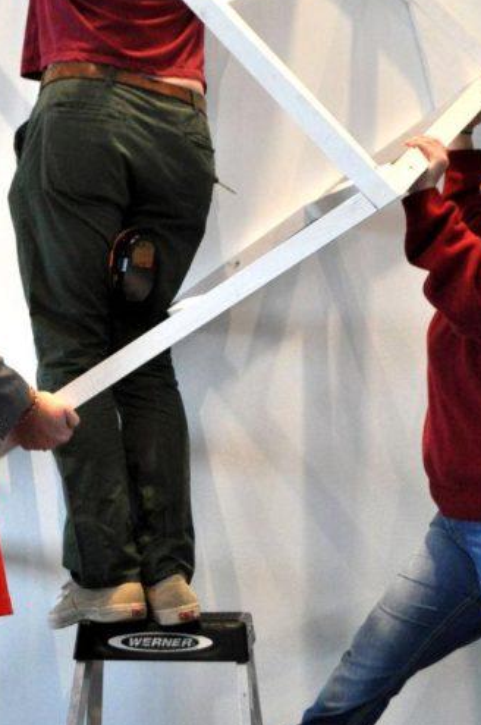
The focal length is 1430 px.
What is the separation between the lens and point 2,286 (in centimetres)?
285

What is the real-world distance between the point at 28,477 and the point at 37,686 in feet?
1.34

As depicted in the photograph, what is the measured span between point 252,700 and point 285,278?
84 centimetres

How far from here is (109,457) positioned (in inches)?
96.0

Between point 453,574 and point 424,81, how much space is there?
3.24 feet

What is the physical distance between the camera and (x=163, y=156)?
2469 millimetres

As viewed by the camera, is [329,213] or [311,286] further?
[311,286]

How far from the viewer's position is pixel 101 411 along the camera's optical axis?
2.44m

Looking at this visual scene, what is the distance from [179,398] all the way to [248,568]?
17.4 inches

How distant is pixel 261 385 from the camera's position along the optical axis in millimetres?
2888

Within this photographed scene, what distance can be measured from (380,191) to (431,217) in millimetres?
120

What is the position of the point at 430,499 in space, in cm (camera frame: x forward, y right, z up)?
(289, 37, -27)

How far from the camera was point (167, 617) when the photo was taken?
2457 mm

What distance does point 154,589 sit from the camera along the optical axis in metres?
2.50

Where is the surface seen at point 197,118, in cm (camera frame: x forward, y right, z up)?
(254, -8, 44)

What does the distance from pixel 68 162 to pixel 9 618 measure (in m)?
0.99

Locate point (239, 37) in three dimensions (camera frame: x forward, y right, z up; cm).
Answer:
(213, 0, 49)

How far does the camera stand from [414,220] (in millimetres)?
2291

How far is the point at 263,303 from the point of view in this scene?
9.45ft

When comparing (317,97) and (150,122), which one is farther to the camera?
(317,97)
